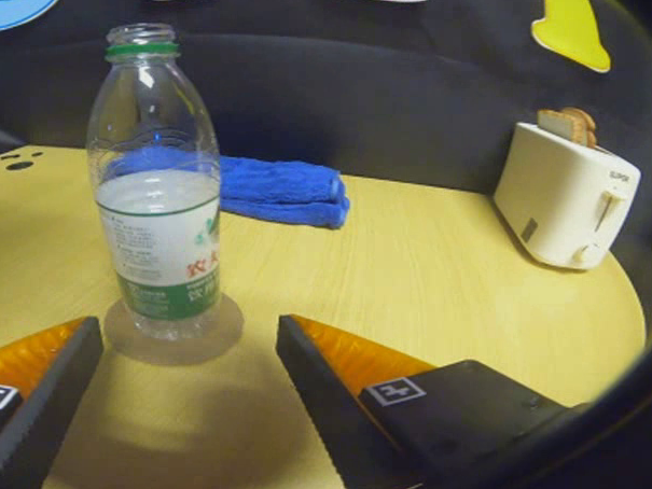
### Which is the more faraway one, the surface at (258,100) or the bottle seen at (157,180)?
the surface at (258,100)

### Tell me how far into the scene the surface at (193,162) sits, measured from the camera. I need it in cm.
16.0 cm

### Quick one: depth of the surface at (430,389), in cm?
9.6 cm

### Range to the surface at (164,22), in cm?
41.1 cm

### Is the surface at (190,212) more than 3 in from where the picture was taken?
yes

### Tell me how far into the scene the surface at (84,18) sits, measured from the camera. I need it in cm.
38.0 cm

